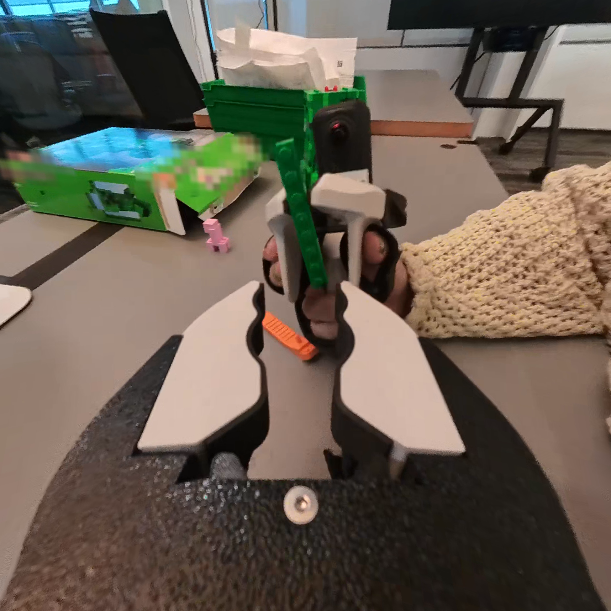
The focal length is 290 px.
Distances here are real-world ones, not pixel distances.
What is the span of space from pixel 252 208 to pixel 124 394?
422 mm

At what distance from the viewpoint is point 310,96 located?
1.191ft

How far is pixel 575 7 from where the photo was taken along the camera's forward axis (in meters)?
1.855

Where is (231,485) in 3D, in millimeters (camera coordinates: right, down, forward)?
(-14, 32, 52)

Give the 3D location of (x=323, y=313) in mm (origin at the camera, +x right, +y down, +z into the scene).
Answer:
(12, 5, 200)

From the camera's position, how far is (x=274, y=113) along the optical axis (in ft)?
1.766

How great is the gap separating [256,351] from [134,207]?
1.248 ft

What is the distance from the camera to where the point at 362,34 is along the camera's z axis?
3.172m

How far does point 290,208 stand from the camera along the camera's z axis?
0.114 m

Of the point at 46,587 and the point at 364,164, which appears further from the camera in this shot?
the point at 364,164

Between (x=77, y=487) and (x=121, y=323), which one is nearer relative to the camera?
(x=77, y=487)

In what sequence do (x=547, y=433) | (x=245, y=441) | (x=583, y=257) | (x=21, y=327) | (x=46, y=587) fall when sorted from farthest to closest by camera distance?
1. (x=21, y=327)
2. (x=583, y=257)
3. (x=547, y=433)
4. (x=245, y=441)
5. (x=46, y=587)

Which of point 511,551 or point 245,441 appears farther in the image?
point 245,441

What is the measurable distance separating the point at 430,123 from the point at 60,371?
0.850m

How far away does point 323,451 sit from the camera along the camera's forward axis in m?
0.190

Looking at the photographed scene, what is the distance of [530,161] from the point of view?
264.2 centimetres

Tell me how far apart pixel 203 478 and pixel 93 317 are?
0.936ft

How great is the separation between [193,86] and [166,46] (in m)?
0.164

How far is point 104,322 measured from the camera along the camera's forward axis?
27.5cm

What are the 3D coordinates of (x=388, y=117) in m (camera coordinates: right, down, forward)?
(0.208, -0.478, 0.733)

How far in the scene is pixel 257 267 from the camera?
34.0 centimetres

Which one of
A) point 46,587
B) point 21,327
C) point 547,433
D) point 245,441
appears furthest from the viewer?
point 21,327

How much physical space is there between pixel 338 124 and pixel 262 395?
220 millimetres
